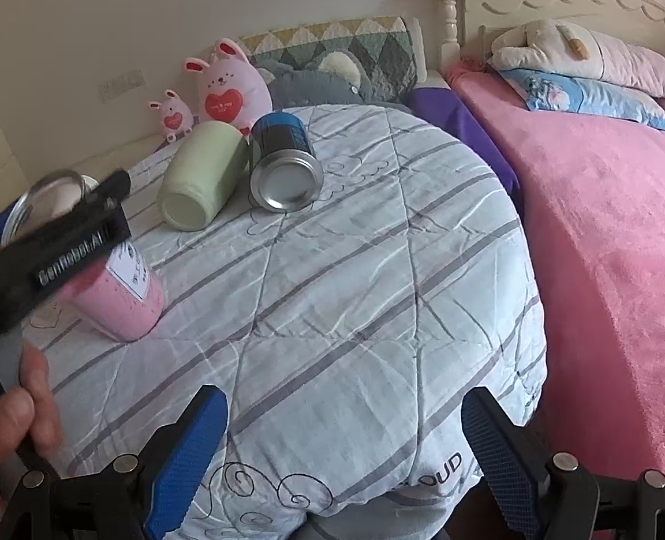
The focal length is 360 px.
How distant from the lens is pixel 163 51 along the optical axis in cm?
113.7

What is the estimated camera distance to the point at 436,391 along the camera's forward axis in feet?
0.609

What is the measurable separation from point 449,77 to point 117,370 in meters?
1.247

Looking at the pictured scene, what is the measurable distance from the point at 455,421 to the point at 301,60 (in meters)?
1.121

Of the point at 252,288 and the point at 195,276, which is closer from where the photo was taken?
the point at 252,288

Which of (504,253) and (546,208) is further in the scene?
(546,208)

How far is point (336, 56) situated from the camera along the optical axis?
938mm

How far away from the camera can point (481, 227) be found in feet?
0.896

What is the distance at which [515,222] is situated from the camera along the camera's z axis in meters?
0.285

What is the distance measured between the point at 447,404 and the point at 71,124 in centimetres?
198.9

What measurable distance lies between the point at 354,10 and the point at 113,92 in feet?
3.580

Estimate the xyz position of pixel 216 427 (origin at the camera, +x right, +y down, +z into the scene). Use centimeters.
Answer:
(-3.9, 5.1, 10.5)

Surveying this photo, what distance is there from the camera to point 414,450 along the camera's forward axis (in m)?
0.169

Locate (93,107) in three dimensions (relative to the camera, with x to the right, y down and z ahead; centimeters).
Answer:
(-113.7, -80.3, 128.8)

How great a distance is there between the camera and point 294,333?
8.74 inches

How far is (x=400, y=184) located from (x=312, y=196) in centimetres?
8.4

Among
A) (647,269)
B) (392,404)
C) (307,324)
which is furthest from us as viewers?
(647,269)

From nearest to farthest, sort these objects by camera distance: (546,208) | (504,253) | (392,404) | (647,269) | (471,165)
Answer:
(392,404), (504,253), (471,165), (647,269), (546,208)

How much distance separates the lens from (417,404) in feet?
0.594

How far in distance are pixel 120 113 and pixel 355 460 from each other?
1752mm

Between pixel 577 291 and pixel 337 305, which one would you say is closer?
pixel 337 305

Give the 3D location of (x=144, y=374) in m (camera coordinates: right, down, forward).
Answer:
(-0.133, 0.071, 0.218)

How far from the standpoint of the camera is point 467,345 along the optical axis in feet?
0.666
